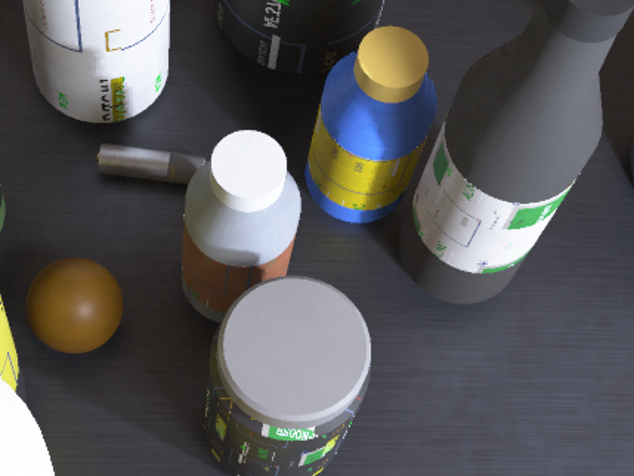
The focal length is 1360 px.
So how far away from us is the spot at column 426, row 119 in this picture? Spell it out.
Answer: Sixty centimetres.
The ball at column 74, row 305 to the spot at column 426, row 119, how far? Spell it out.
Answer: Seventeen centimetres.
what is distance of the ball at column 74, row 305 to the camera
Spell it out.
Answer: Fifty-nine centimetres.
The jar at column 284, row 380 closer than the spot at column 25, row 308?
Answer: Yes.
